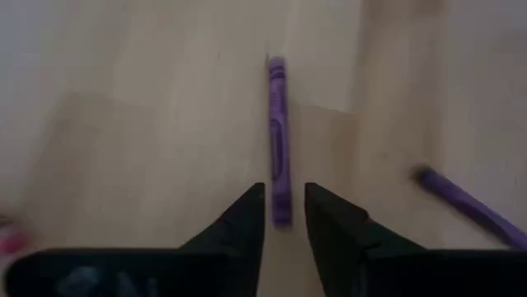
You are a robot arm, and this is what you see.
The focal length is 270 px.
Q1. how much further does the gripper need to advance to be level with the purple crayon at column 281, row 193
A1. 1.2 centimetres

